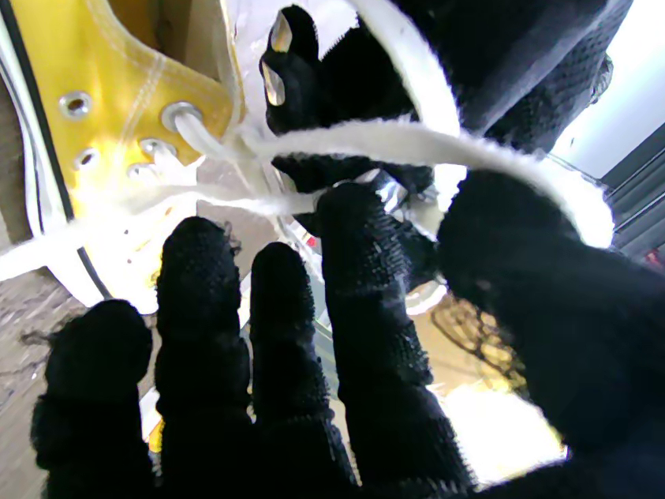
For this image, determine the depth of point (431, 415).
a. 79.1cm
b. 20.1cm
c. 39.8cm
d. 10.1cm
d. 10.1cm
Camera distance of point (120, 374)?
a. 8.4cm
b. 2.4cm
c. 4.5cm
a. 8.4cm
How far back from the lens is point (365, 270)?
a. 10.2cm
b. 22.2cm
a. 10.2cm
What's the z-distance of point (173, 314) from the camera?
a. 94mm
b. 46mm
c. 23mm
a. 94mm
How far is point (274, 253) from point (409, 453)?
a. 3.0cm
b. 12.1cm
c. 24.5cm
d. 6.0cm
d. 6.0cm
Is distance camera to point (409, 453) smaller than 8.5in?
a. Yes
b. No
a. Yes
